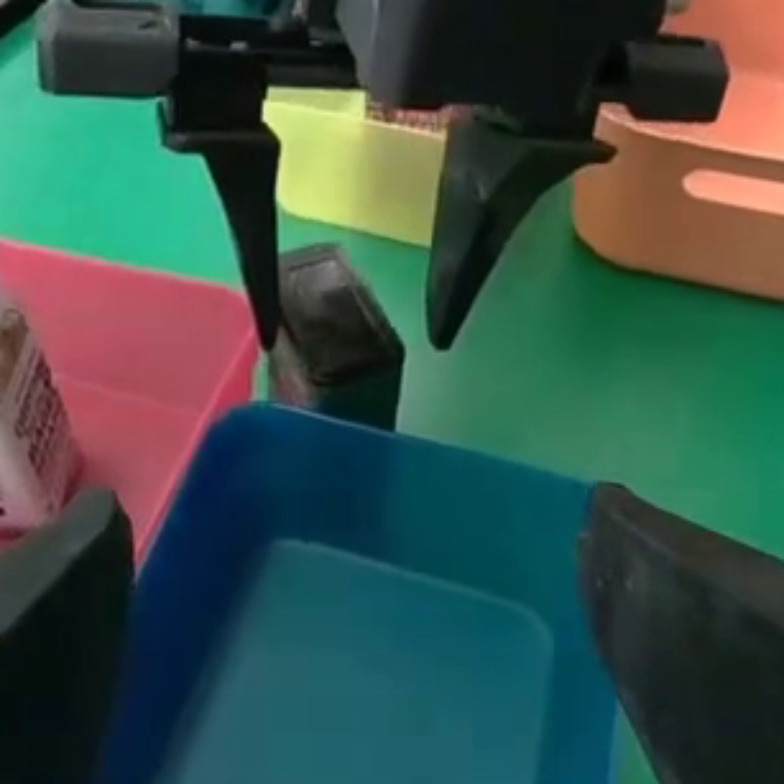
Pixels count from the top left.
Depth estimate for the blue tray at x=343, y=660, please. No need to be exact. The depth is 27 centimetres.
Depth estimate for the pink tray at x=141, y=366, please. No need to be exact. The depth is 33 centimetres.
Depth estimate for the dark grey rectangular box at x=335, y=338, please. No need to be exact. The depth is 25 centimetres.
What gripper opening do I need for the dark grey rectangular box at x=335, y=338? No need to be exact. My estimate is 4 centimetres.
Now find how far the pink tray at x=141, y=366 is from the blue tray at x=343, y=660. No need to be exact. About 13 centimetres apart.
